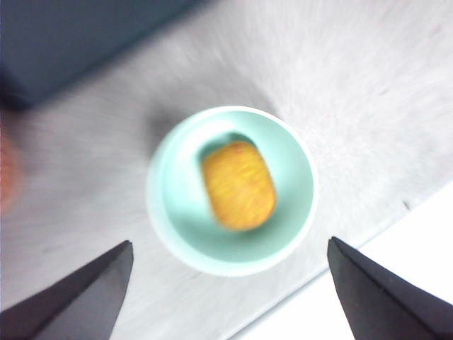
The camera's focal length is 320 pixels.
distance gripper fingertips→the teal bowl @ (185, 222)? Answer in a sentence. The teal bowl @ (185, 222) lies roughly 15.0 cm from the fingertips.
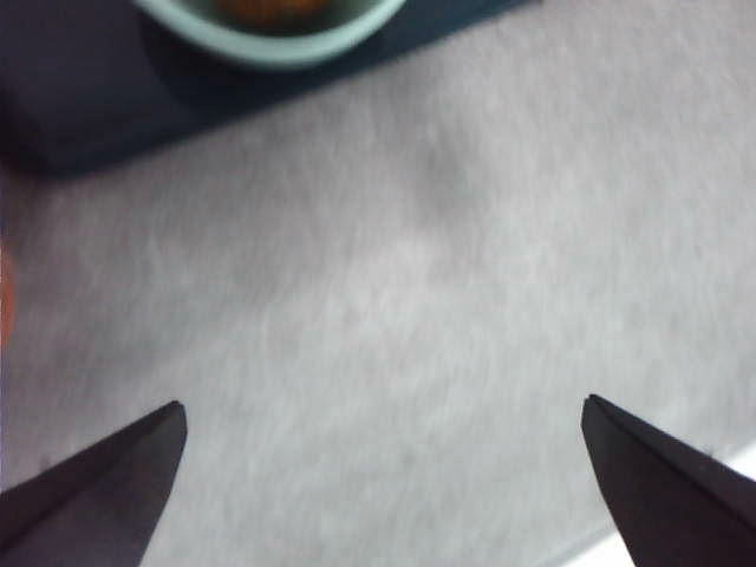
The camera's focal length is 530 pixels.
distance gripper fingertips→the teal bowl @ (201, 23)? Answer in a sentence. The teal bowl @ (201, 23) lies roughly 14.4 cm from the fingertips.
